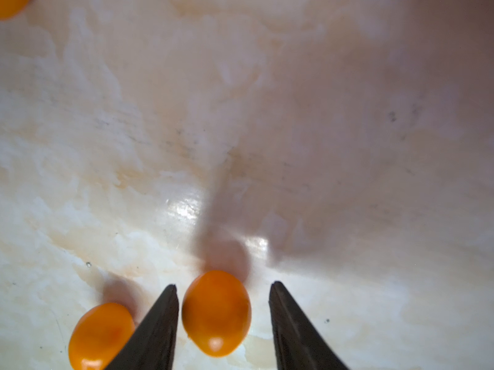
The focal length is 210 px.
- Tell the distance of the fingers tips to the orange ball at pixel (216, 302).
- 0.6 centimeters.
